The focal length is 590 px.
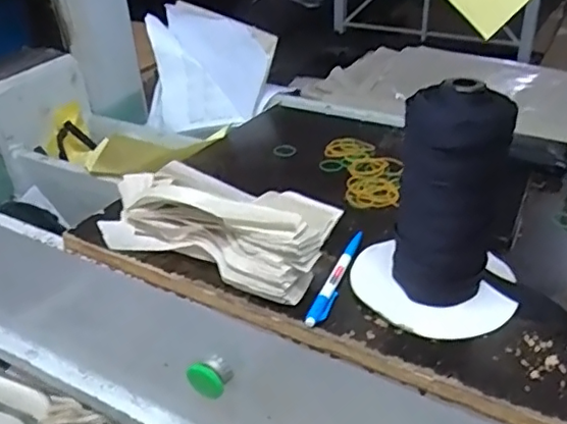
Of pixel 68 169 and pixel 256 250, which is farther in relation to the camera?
pixel 68 169

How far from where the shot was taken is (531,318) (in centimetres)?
46.7

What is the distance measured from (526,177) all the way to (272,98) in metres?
0.414

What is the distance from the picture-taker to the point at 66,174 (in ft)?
2.728

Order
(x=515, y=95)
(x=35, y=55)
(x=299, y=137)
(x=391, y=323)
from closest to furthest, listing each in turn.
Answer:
(x=391, y=323) → (x=299, y=137) → (x=35, y=55) → (x=515, y=95)

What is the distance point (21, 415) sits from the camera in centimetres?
75.0

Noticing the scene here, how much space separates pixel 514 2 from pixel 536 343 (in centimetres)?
38.8

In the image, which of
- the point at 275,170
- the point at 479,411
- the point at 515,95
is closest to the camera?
the point at 479,411

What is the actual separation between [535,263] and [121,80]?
0.778 metres

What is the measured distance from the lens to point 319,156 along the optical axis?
28.75 inches

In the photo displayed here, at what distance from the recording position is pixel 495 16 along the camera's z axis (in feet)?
2.158

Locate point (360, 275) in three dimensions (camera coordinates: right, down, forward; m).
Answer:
(0.067, 0.056, 0.518)

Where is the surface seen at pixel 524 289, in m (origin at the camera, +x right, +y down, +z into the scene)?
(0.202, 0.065, 0.494)

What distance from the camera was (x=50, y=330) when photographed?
37.29 inches

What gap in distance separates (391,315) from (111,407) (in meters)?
0.388

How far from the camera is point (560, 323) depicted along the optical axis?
461 mm

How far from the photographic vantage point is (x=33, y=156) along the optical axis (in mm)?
851

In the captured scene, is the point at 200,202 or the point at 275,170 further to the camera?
the point at 275,170

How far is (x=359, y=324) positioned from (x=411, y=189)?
0.115 metres

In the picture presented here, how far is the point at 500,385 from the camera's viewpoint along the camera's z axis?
0.408 meters

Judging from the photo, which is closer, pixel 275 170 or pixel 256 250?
pixel 256 250

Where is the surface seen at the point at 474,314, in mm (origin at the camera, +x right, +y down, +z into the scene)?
(153, 82, 475)

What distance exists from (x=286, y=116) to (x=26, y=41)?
431mm
